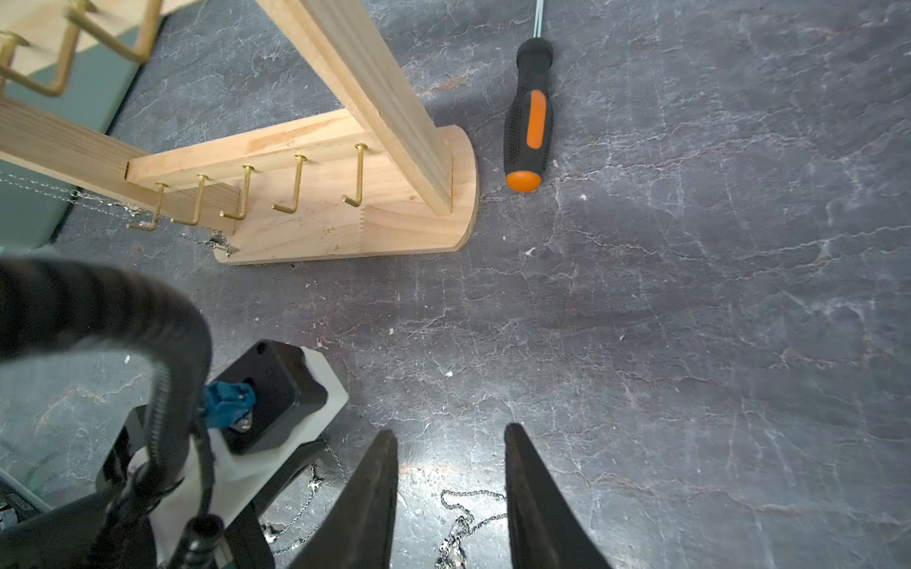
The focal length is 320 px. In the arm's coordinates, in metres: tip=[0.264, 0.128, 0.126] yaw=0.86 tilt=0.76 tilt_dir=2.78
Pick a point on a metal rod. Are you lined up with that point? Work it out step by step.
Metal rod: at (362, 147)
Where the gripper would land, going straight down: (507, 404)
Offset right in the image ≈ -0.060 m
Offset up in the image ≈ 0.129 m
Image right, in the arm's axes = (cos(yaw), sin(yaw)) = (cos(0.86), sin(0.86)) = (0.652, 0.758)
Image up, in the arm's axes = (-sin(yaw), cos(yaw)) = (-0.758, 0.652)
Move = offset right × image right + offset up × image up = -0.060 × (0.652, 0.758) + 0.129 × (-0.758, 0.652) = (-0.137, 0.039) m
New position = tip + move = (0.264, 0.128) + (-0.137, 0.039) = (0.127, 0.167) m
Length of the move = √((-0.137)² + 0.039²) = 0.142 m
Lined up (within 0.02 m)? 0.142 ≥ 0.02, so no
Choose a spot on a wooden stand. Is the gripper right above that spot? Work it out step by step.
Wooden stand: at (415, 212)
Where the gripper would land, going straight down: (507, 404)
Offset right in the image ≈ -0.061 m
Offset up in the image ≈ 0.126 m
Image right, in the arm's axes = (cos(yaw), sin(yaw)) = (cos(0.86), sin(0.86)) = (0.652, 0.758)
Image up, in the arm's axes = (-sin(yaw), cos(yaw)) = (-0.758, 0.652)
Move = offset right × image right + offset up × image up = -0.061 × (0.652, 0.758) + 0.126 × (-0.758, 0.652) = (-0.135, 0.036) m
New position = tip + move = (0.264, 0.128) + (-0.135, 0.036) = (0.129, 0.164) m
Length of the move = √((-0.135)² + 0.036²) = 0.140 m
Lined up (within 0.02 m)? 0.140 ≥ 0.02, so no
